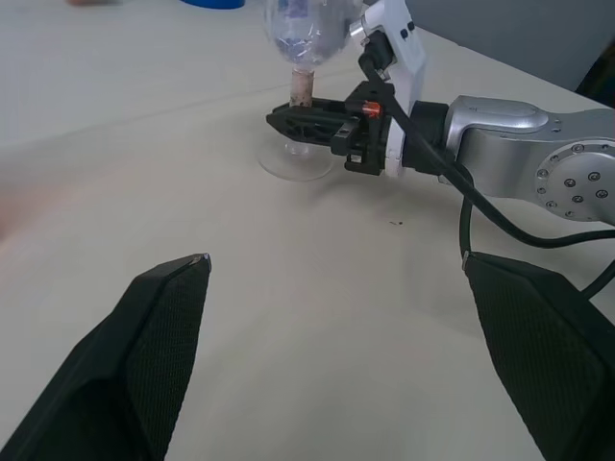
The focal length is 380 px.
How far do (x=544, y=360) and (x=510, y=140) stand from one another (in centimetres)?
18.4

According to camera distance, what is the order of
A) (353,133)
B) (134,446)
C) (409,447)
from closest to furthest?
(134,446)
(409,447)
(353,133)

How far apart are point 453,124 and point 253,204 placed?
0.15 metres

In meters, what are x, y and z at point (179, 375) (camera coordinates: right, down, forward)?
(-0.027, 0.030, 0.079)

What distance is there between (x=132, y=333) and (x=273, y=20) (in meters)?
0.23

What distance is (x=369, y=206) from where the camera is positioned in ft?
0.99

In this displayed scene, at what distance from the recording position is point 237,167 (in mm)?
312

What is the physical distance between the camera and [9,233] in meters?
0.23

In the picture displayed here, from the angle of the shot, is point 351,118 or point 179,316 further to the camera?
point 351,118

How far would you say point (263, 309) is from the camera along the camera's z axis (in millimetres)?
220

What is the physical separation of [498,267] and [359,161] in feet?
0.63

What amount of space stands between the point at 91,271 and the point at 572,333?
232mm

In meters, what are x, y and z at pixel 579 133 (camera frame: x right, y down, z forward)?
(0.150, -0.055, 0.209)

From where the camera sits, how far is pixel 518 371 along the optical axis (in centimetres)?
7.9

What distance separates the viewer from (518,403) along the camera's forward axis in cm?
7.9

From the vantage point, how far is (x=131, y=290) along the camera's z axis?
7.5 cm

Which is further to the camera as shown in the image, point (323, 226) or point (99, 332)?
point (323, 226)

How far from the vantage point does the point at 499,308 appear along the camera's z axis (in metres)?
0.09

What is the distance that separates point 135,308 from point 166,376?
0.01 meters

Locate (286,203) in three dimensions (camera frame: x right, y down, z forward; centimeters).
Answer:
(-1.7, -2.2, 29.1)

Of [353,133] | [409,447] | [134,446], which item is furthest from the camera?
[353,133]

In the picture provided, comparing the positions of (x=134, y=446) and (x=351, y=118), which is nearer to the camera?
(x=134, y=446)

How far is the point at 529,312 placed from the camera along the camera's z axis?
74mm
